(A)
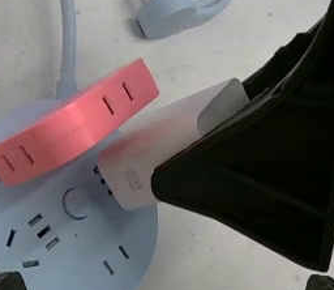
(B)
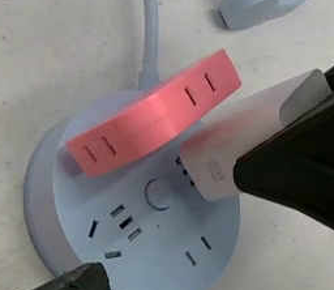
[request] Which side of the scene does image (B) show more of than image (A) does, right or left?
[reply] left
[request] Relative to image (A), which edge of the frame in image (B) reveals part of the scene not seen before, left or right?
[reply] left
